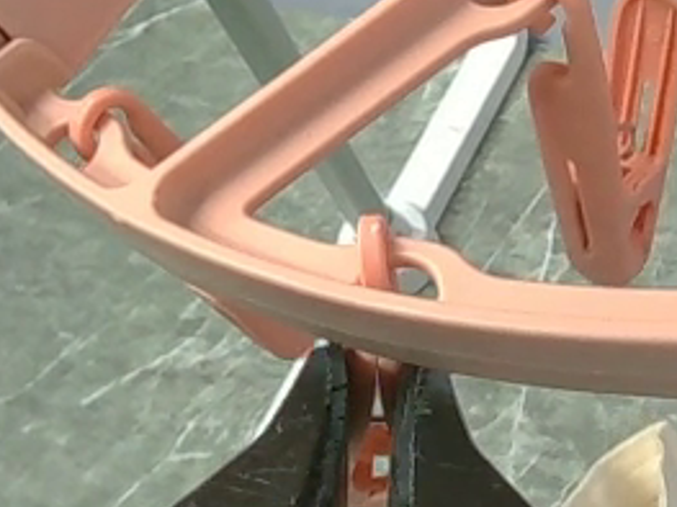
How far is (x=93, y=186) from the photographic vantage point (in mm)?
144

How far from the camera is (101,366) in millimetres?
671

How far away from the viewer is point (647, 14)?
16.9cm

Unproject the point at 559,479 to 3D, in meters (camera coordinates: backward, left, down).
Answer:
(-0.509, -0.113, 0.115)

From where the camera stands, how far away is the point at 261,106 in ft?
0.457

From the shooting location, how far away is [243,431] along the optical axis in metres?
0.601

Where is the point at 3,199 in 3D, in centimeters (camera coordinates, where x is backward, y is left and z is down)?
(-80.2, 25.7, -4.2)

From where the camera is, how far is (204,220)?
0.140m

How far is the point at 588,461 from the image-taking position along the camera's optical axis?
50.8cm

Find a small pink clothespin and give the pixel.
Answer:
(374,456)

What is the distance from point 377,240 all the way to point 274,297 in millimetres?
15

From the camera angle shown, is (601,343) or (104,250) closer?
(601,343)

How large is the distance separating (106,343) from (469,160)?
0.266m

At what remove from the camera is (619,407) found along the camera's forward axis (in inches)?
20.34

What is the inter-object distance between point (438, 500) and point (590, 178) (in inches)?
3.36

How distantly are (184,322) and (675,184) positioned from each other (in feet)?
1.045

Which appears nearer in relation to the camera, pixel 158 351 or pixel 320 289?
pixel 320 289

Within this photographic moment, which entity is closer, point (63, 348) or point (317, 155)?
point (317, 155)
